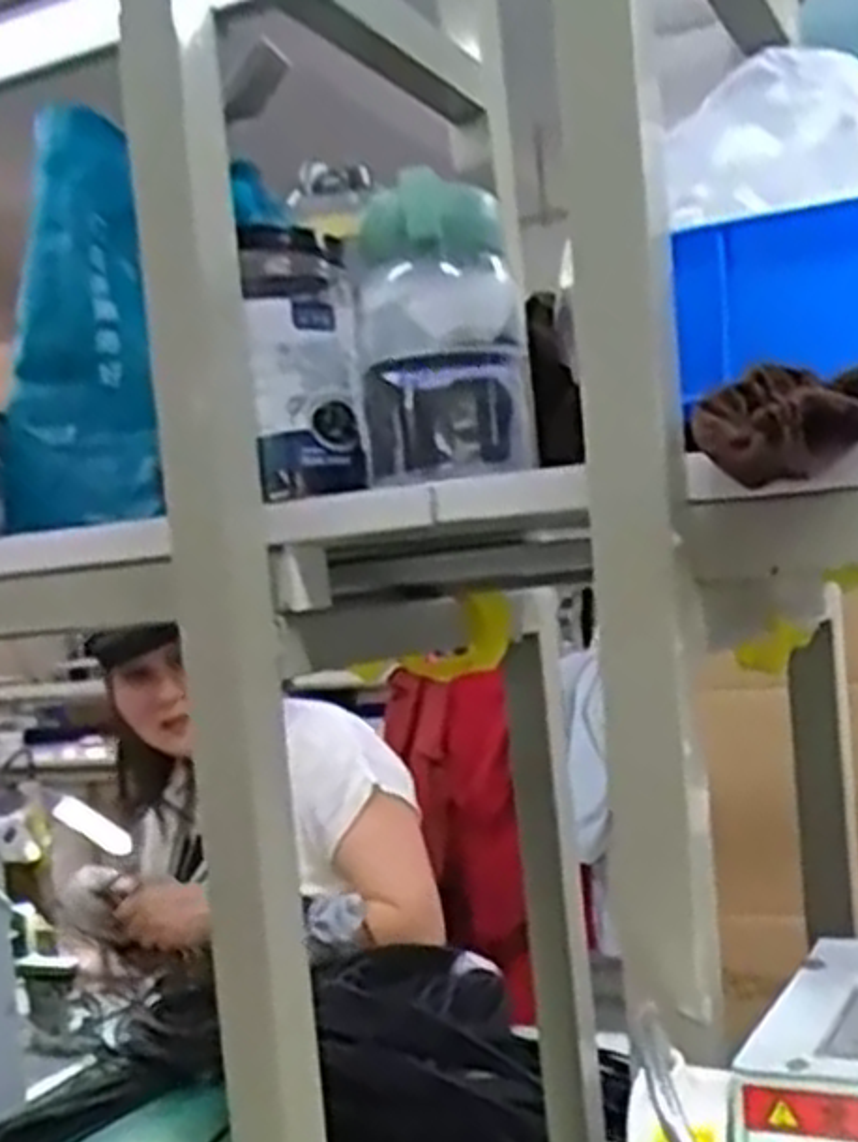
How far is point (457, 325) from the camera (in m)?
0.521
